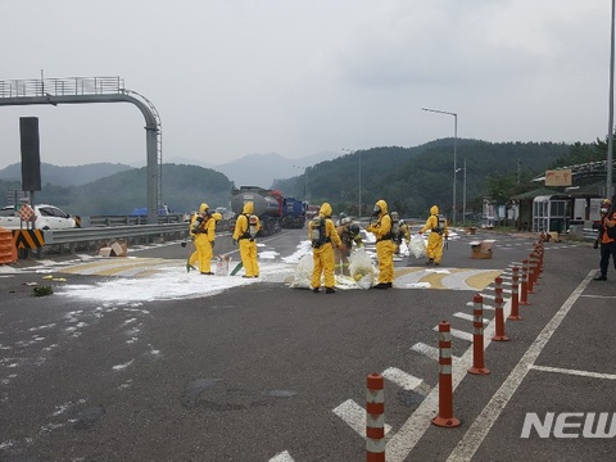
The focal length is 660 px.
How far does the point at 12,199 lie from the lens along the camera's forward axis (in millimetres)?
25114

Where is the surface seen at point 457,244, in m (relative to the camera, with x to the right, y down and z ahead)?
(7.11, 0.64, 31.31)

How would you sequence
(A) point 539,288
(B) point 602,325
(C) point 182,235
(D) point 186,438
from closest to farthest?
(D) point 186,438 < (B) point 602,325 < (A) point 539,288 < (C) point 182,235

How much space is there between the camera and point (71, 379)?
6.35 metres

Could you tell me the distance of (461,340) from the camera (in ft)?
27.2

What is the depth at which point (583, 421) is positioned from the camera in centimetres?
521

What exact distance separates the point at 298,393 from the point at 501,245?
84.8ft

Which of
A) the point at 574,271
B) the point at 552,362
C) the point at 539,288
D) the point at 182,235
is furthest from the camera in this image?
the point at 182,235

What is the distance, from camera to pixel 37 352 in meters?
7.50

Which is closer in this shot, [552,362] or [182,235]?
[552,362]

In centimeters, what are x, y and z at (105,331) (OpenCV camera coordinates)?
(-269, 134, 873)

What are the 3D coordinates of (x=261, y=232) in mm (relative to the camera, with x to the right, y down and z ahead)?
(-2680, 111, 37543)

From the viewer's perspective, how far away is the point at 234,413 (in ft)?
17.5

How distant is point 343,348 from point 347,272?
295 inches

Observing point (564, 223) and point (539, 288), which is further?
point (564, 223)

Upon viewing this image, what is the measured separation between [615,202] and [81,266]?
31.7 m

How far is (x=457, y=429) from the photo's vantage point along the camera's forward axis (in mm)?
5013

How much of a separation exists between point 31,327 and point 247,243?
650 centimetres

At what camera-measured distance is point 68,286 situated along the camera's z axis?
13602 mm

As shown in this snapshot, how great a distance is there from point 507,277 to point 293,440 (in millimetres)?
11867

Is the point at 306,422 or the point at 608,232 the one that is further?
the point at 608,232

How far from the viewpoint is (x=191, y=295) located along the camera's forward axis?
40.3 feet

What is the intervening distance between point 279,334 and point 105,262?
1199 centimetres
